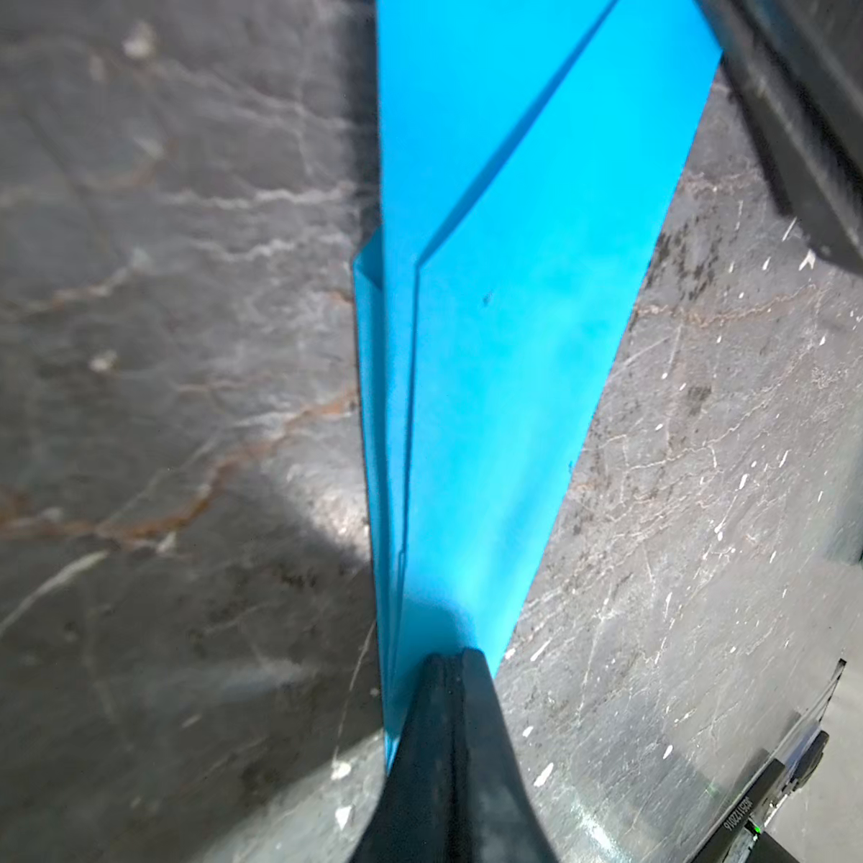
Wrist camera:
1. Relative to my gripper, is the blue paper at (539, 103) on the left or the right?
right
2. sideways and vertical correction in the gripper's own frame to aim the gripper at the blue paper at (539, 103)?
right 13 millimetres; up 93 millimetres
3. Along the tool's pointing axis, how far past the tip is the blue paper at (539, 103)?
18 millimetres
